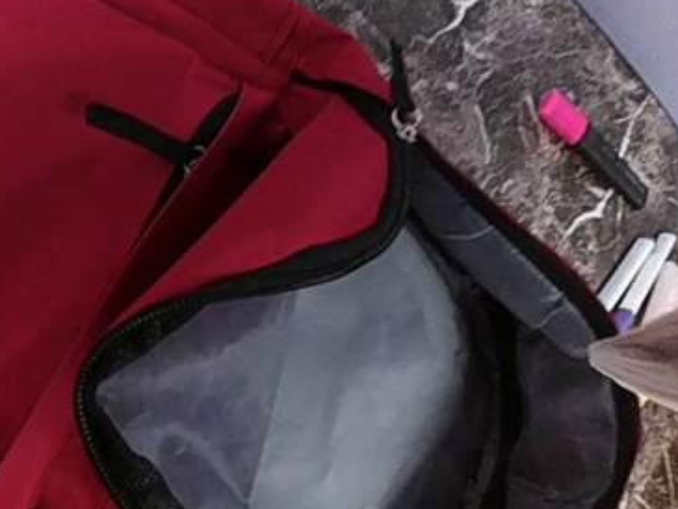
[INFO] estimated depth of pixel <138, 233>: 249mm
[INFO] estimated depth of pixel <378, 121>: 283mm
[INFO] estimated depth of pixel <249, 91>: 280mm
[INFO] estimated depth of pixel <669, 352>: 115mm
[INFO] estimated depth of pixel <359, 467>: 280mm
